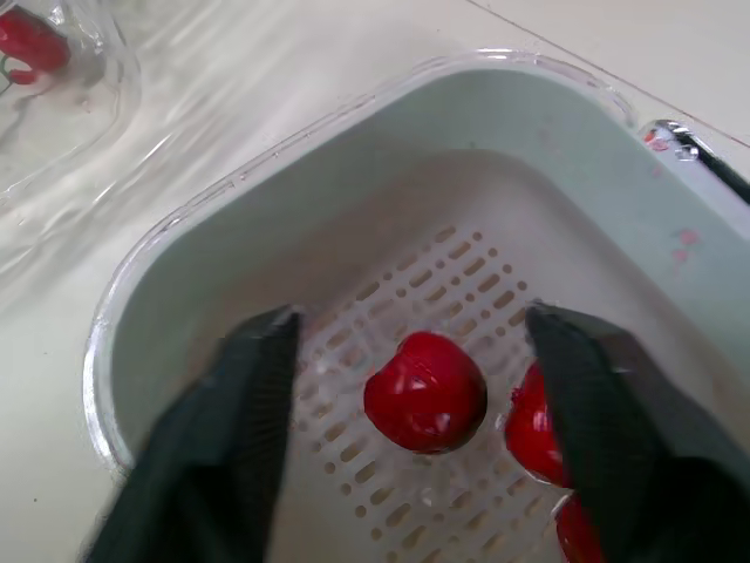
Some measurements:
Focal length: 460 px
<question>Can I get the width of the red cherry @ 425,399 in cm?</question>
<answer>about 3.1 cm</answer>
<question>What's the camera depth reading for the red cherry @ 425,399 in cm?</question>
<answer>about 12.2 cm</answer>
